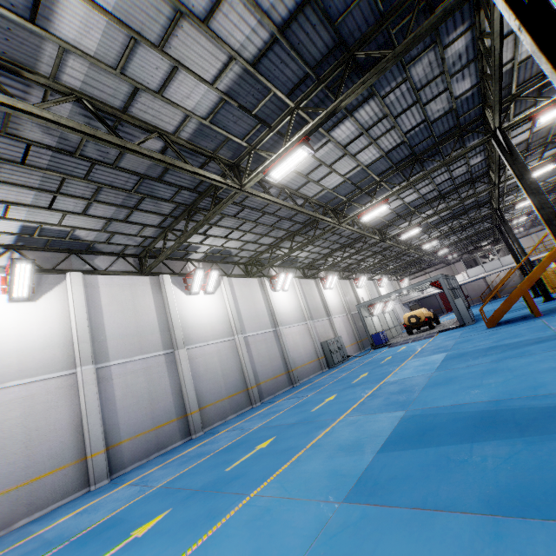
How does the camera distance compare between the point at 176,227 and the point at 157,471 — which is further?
the point at 176,227

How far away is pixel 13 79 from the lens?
5.67 meters

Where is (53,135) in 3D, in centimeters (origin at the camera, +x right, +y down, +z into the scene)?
(-566, -360, 701)

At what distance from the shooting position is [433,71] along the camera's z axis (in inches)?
345

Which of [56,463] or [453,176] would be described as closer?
[56,463]

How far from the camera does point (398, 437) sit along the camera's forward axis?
6.00 m

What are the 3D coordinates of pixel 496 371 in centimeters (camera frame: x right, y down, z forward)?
(657, 281, 836)

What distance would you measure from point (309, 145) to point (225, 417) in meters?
13.1

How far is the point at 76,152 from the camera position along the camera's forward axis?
7.58 meters

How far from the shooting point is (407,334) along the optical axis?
27.3 m

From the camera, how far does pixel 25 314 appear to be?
1002cm

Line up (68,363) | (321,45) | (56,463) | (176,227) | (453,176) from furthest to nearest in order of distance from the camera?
1. (453,176)
2. (176,227)
3. (68,363)
4. (56,463)
5. (321,45)

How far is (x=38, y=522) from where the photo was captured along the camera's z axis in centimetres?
791

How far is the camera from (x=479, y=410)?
605 centimetres

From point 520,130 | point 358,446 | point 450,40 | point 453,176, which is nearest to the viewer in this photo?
point 358,446

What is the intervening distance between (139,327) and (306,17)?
41.3 feet

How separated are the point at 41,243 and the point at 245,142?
29.6 ft

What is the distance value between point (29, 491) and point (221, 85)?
13029 millimetres

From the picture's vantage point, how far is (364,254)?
28.9 m

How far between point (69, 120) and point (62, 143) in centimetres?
205

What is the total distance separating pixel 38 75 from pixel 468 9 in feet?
33.9

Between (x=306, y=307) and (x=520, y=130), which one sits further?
(x=306, y=307)

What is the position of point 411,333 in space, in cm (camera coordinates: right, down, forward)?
(1300, 538, 2709)
